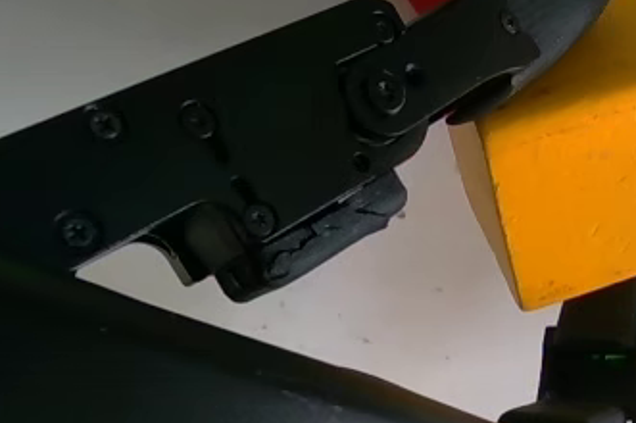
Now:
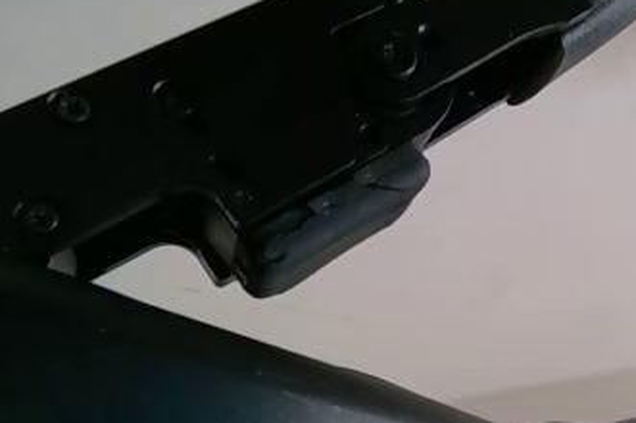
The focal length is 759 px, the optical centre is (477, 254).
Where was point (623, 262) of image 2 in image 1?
out of view
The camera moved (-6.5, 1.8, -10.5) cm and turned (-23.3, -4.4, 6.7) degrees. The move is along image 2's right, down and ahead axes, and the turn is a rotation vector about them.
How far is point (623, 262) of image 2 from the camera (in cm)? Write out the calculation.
Same point in image 1: out of view, so can't triangulate
Depth by eye: about 60.4 cm
